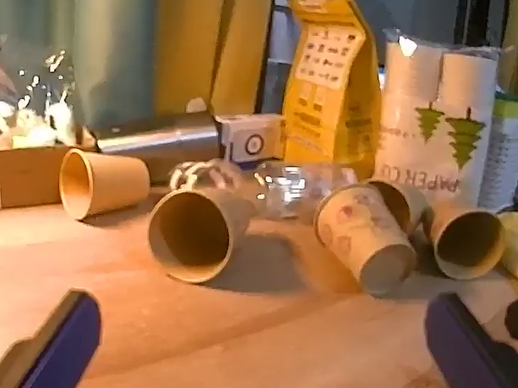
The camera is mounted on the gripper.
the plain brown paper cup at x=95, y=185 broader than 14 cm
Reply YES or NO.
NO
